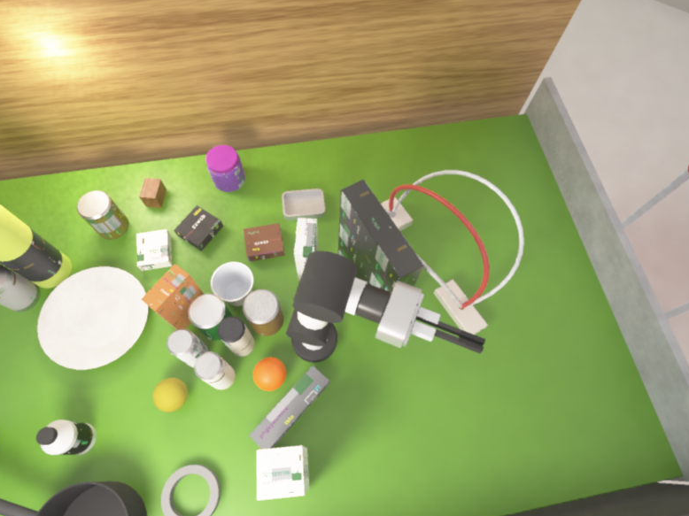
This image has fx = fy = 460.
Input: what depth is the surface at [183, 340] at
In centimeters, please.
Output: 87.6 cm.
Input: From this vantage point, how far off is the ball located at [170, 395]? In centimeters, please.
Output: 90.1 cm.
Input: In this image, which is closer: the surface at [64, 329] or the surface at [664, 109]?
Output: The surface at [64, 329].
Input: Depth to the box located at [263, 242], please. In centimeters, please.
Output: 108.0 cm.
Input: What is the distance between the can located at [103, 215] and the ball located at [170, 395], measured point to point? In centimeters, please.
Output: 42.4 cm.
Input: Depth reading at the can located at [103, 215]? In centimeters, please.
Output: 101.0 cm.
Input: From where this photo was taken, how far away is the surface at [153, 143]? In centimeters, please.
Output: 121.3 cm.
